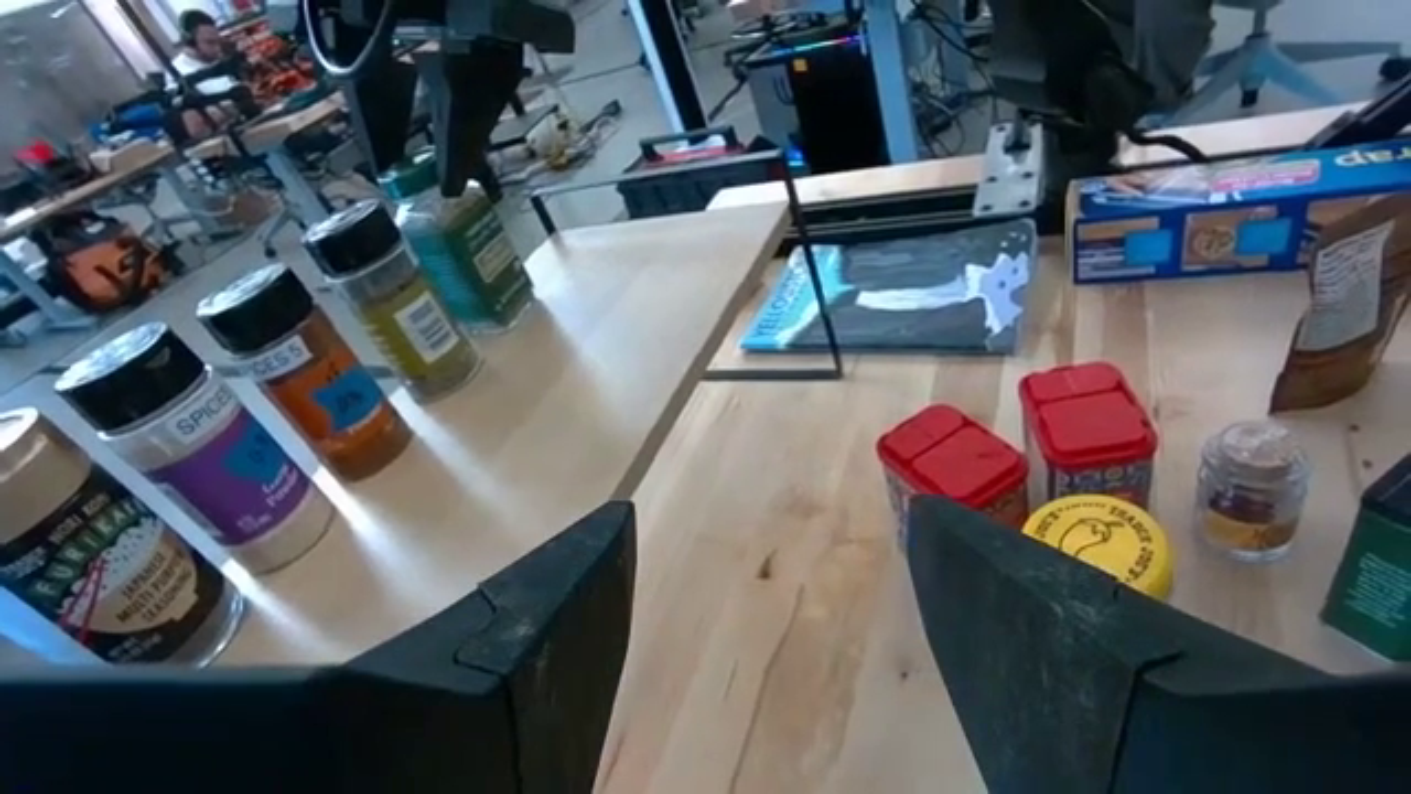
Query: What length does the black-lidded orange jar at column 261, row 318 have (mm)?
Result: Approximately 107 mm.
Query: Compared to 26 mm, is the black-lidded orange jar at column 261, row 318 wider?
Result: Yep.
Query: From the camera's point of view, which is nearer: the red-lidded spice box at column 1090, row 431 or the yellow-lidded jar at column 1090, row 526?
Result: The yellow-lidded jar.
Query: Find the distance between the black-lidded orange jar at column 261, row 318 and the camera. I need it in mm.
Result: Approximately 326 mm.
